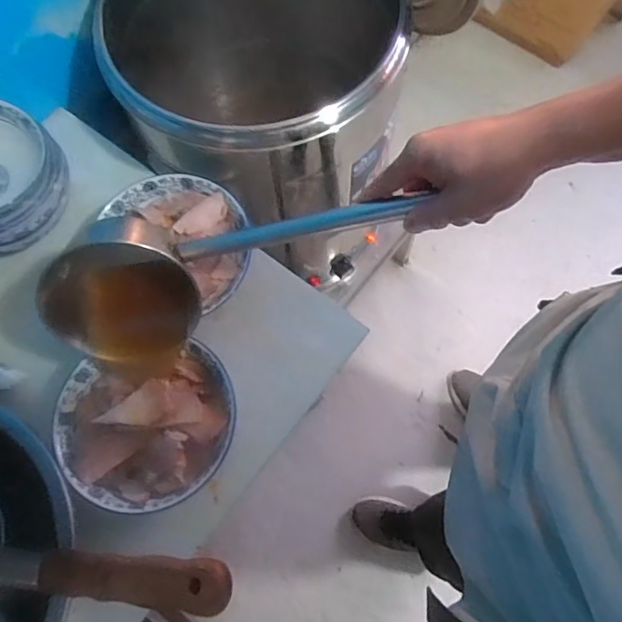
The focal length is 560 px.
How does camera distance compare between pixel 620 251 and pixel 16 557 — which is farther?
pixel 620 251

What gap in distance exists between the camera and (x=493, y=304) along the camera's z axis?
151.4 centimetres

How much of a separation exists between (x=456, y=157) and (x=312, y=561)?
4.187 ft

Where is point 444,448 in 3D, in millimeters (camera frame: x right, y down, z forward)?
(357, 367, 1499)

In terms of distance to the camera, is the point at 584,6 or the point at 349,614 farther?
the point at 584,6

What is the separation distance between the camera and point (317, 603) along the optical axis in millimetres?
1395

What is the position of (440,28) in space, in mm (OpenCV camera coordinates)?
(199, -433, 861)

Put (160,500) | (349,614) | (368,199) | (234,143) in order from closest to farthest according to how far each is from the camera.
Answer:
(368,199) → (160,500) → (234,143) → (349,614)

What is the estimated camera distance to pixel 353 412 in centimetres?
150.6

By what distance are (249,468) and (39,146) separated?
506mm

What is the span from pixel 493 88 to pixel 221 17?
62.49 inches

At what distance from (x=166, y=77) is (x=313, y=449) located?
3.166 ft

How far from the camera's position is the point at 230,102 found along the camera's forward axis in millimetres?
1026

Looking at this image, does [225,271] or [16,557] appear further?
[225,271]

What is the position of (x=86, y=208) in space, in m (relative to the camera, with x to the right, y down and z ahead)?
(-0.338, -0.155, 0.844)

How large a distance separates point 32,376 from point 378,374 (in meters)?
0.95

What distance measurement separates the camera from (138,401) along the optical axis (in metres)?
0.65

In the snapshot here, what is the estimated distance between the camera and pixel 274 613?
54.39 inches

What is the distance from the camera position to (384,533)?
1360 mm

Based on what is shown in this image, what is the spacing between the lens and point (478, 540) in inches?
18.99

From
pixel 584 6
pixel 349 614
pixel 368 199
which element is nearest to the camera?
pixel 368 199

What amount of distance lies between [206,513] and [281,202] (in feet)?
1.59

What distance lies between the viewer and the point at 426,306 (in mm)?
1521
